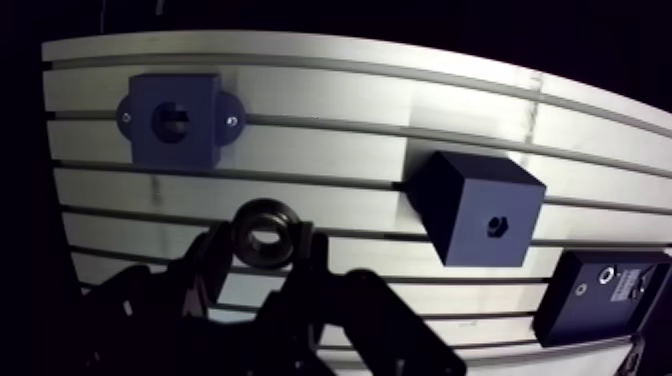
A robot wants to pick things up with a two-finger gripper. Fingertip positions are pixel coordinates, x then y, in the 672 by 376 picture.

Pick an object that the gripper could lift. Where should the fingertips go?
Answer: [[212, 63], [219, 168]]

